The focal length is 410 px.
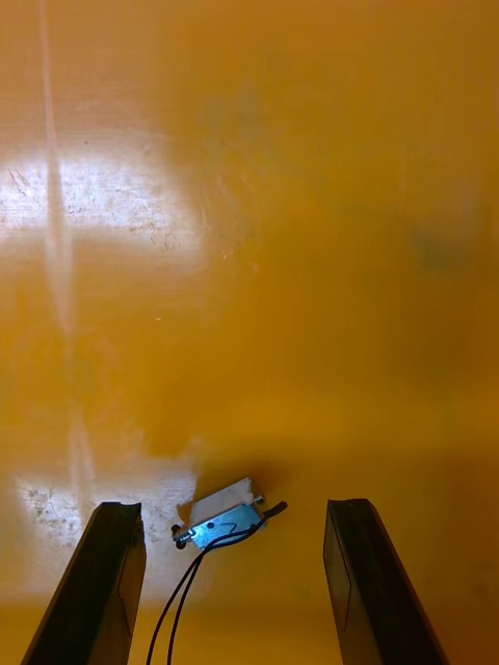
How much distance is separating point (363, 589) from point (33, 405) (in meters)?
0.095

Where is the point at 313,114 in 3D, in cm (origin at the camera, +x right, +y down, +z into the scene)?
(1.8, -5.0, 9.8)

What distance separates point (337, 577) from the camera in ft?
0.290

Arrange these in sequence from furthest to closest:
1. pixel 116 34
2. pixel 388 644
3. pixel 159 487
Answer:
pixel 159 487
pixel 116 34
pixel 388 644

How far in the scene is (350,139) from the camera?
0.099 m

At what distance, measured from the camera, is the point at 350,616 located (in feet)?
0.257

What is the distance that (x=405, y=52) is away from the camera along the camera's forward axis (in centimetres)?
9.5

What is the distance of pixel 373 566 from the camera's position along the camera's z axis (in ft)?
0.259

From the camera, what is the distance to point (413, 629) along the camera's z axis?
67 millimetres

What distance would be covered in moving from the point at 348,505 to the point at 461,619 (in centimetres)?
8.2

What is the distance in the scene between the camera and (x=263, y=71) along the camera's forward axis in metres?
0.096

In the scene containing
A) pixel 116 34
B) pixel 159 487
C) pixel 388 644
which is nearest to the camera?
pixel 388 644

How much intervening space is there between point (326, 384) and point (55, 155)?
0.303 ft

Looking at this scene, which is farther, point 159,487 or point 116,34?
point 159,487

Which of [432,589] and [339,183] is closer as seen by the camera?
[339,183]

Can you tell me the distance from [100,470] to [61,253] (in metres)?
0.064

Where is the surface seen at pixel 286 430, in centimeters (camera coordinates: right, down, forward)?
(1.3, 3.1, 11.7)

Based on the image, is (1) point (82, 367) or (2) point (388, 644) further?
(1) point (82, 367)

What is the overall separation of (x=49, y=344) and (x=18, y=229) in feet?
0.103

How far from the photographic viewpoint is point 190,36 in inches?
3.71

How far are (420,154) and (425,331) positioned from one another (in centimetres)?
4.6

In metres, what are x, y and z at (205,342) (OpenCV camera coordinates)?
(-0.009, 0.005, 0.111)

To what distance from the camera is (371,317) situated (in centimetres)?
11.0
